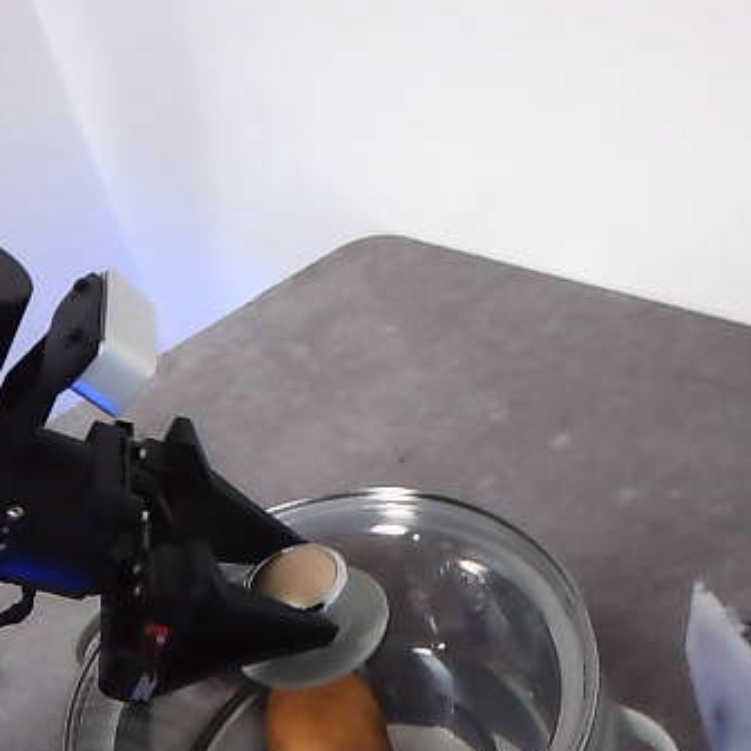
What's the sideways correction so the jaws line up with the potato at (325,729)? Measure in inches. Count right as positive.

-0.4

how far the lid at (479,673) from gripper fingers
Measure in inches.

16.1

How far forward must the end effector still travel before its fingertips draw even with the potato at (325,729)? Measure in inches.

10.4

